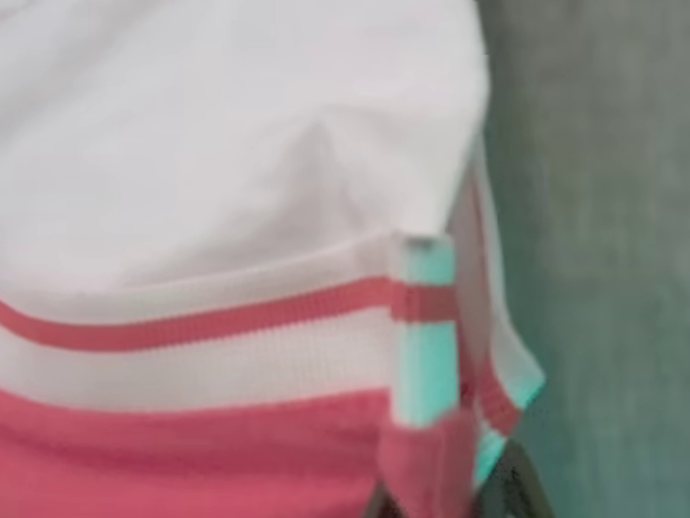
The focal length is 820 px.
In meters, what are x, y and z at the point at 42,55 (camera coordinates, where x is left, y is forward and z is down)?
(0.060, 0.182, -0.040)

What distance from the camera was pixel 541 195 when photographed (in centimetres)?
13.7

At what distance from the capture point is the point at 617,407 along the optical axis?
0.394ft

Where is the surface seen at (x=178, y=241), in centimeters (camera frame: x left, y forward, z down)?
(2.8, 14.5, -0.2)

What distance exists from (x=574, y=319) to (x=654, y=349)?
0.044 feet

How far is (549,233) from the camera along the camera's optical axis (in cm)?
13.4

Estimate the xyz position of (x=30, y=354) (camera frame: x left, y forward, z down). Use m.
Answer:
(0.056, 0.154, 0.018)

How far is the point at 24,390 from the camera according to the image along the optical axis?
15.5 centimetres

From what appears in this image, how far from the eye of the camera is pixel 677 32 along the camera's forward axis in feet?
0.455

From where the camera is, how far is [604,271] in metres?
0.128

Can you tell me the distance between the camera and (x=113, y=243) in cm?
15.3

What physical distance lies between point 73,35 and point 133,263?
59 mm

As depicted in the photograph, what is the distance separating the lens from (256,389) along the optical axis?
0.434 ft

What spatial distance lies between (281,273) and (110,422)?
1.62 inches

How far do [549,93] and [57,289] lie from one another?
0.093m

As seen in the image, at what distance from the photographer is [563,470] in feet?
0.393

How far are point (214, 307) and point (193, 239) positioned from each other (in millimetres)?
13
